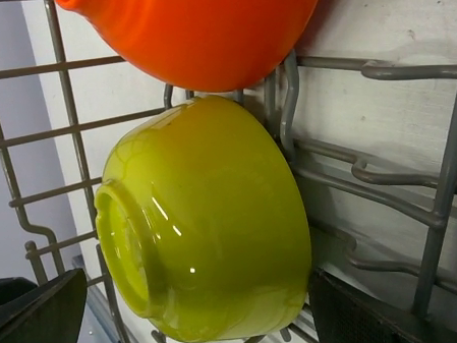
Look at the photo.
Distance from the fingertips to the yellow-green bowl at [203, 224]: 3 cm.
